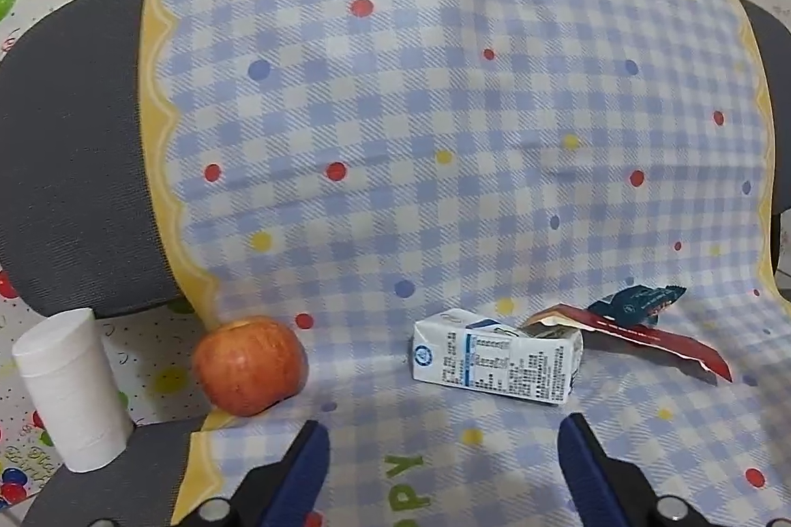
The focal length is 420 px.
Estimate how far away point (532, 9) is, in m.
0.25
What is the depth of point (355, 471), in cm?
23.2
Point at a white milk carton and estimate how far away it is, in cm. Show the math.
Pixel: (461, 347)
Edges: (413, 339), (574, 371)
Span in pixels = sqrt((574 - 413)^2 + (371 - 339)^2) = 164 px
Actual span: about 10.7 cm
Depth = focal length * actual span / span in pixels = 420 * 10.7 / 164 = 27.4 cm
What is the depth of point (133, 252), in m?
0.23
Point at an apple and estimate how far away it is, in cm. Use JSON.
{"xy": [252, 363], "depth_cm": 25.7}
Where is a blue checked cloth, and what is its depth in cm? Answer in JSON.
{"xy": [427, 119], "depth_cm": 25.1}
